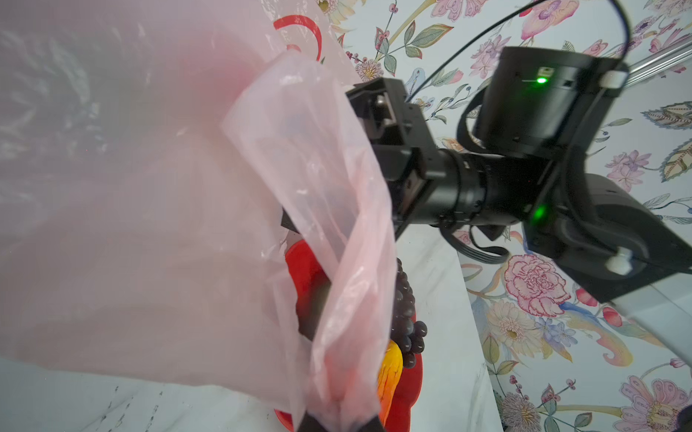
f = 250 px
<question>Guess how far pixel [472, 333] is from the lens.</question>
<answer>around 66.1 centimetres</answer>
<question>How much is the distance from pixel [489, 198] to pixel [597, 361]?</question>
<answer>around 69.9 centimetres</answer>
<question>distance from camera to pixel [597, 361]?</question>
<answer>around 58.8 centimetres</answer>
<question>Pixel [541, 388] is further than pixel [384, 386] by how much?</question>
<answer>around 40.2 centimetres</answer>
